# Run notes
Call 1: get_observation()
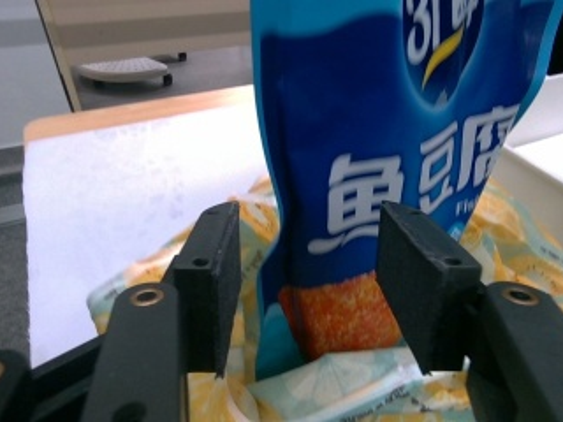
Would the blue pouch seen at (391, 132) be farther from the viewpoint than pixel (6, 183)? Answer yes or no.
No.
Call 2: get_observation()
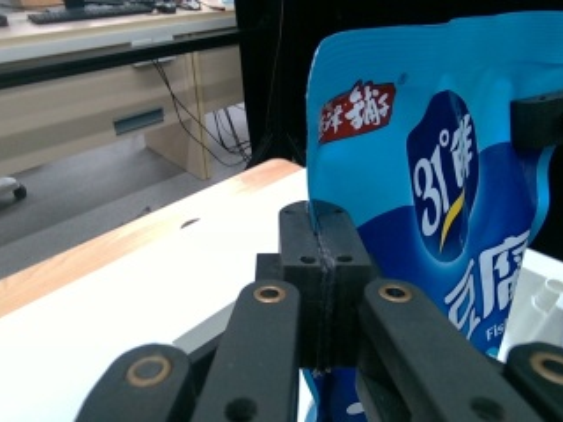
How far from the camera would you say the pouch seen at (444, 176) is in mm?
153 millimeters.
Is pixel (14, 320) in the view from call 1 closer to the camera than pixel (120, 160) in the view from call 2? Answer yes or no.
Yes.
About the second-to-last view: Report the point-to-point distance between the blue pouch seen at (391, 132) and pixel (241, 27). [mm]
1539 millimeters.
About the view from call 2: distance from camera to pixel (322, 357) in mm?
87 millimeters.
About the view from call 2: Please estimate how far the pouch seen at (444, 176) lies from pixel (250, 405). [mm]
131 millimeters.
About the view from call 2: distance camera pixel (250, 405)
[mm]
48 millimeters.
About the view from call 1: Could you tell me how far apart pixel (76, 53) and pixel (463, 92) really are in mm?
1455 millimeters.
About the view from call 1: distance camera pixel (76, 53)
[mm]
1282 millimeters.
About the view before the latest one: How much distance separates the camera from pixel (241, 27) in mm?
1498 millimeters.
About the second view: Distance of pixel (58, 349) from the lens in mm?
364 millimeters.
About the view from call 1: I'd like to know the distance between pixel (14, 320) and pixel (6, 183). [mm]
606 millimeters.
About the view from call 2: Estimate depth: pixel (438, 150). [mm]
149 millimeters.
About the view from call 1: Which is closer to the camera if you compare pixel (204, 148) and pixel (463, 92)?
Pixel (463, 92).
